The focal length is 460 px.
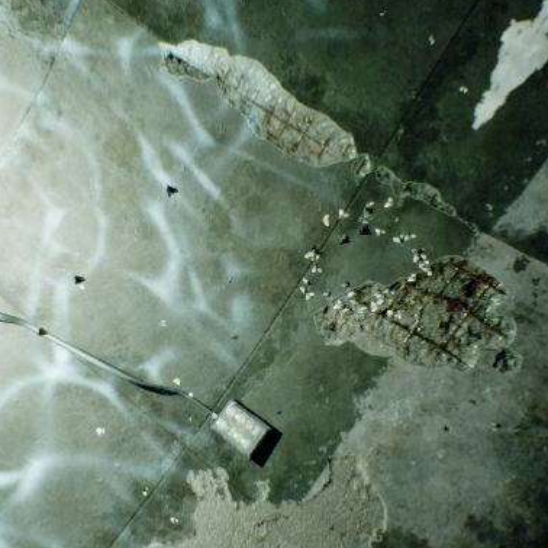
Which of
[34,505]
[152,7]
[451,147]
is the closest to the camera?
[152,7]

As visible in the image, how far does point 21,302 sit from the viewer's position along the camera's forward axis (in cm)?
300

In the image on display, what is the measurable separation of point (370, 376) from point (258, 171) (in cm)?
183

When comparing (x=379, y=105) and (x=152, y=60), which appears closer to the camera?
(x=152, y=60)

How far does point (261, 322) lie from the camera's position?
387 centimetres

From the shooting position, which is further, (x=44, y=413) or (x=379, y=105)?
(x=379, y=105)

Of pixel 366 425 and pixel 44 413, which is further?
pixel 366 425

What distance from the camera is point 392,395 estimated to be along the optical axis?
3.76 metres

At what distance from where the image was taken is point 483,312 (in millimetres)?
3692

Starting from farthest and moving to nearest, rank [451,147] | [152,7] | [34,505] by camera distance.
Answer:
[451,147]
[34,505]
[152,7]

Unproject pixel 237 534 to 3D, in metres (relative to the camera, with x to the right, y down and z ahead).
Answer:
(-0.30, 2.04, 3.53)

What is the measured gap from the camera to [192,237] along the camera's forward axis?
11.9 feet

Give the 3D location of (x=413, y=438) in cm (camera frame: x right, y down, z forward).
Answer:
(104, 127, 370)

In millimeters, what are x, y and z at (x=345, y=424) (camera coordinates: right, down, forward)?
(544, 1206, 3774)

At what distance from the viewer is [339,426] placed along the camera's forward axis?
12.4 ft

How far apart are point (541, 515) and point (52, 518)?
3525 mm

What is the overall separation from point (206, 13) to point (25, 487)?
3562 millimetres

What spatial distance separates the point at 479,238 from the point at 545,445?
60.8 inches

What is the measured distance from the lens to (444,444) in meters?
3.67

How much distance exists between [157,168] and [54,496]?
2579 millimetres

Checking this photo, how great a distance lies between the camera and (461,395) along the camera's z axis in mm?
3695

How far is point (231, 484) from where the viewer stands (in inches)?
144

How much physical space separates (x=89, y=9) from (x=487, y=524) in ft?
14.2
